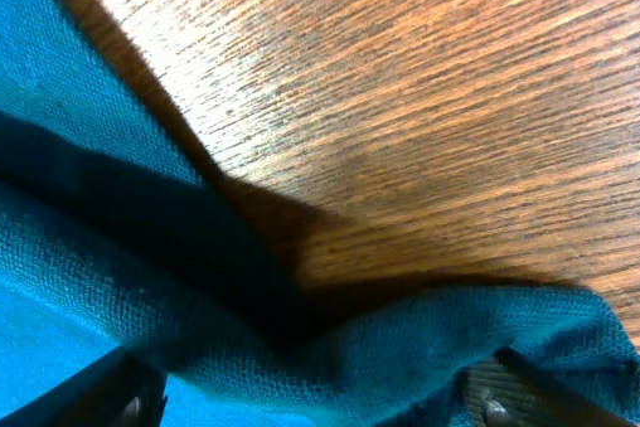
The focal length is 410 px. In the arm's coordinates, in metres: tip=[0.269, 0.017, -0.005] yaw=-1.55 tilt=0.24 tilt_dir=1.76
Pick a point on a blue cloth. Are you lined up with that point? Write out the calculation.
Blue cloth: pixel (92, 256)
Where the gripper would land: (321, 349)
Offset right in the image: about -0.045 m
Offset up in the image: about 0.026 m
Image right, in the arm's axes = (cos(yaw), sin(yaw)) = (cos(-1.55), sin(-1.55)) = (0.021, -1.000)
Image up, in the arm's axes = (-sin(yaw), cos(yaw)) = (1.000, 0.021)
Move = offset right * image right + offset up * image up = -0.045 * (0.021, -1.000) + 0.026 * (1.000, 0.021) = (0.025, 0.046) m
Goal = tip + move = (0.269, 0.017) + (0.025, 0.046) = (0.294, 0.063) m
Distance to move = sqrt(0.025^2 + 0.046^2) = 0.052 m
Lined up (within 0.02 m)? 0.052 >= 0.02, so no
